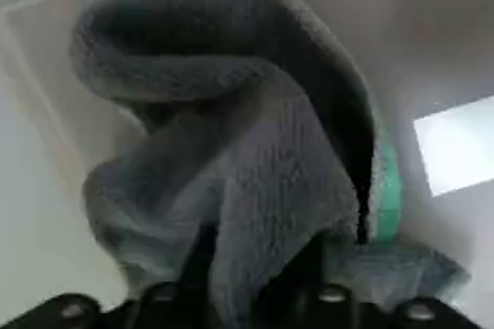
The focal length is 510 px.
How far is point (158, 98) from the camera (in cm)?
15.5
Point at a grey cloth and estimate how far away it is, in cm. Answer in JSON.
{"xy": [262, 146], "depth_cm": 13.4}
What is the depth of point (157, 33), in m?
0.158
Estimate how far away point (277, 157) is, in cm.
13.4
